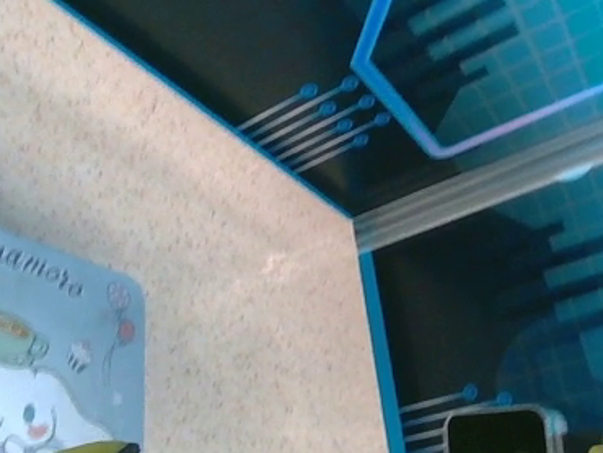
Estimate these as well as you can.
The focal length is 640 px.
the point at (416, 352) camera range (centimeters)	81
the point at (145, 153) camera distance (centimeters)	54
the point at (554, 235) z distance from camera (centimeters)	76
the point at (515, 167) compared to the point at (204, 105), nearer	point at (204, 105)
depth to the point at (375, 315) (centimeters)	84
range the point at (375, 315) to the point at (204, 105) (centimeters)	36
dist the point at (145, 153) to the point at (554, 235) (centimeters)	50
